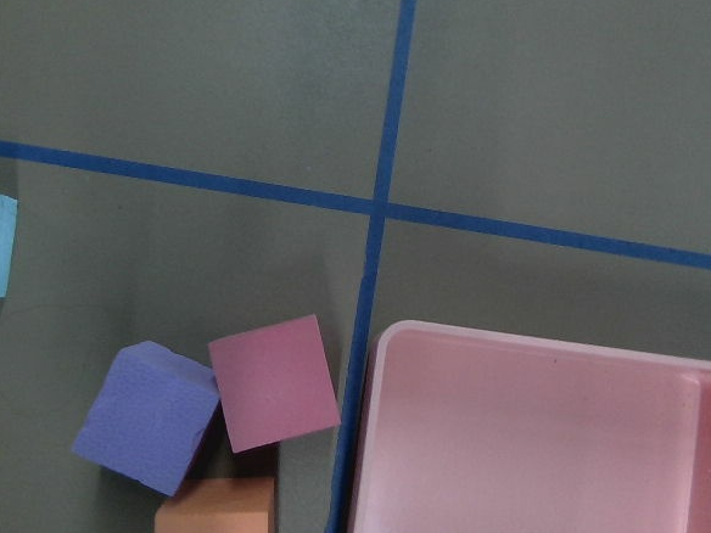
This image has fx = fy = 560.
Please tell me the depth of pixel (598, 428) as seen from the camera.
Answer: Approx. 373 mm
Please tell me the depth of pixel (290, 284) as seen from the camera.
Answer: Approx. 362 mm
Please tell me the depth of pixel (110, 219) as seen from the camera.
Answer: Approx. 354 mm
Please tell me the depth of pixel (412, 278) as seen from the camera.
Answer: Approx. 370 mm
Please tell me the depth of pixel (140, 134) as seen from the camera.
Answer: Approx. 358 mm
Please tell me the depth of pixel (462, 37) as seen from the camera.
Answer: Approx. 379 mm
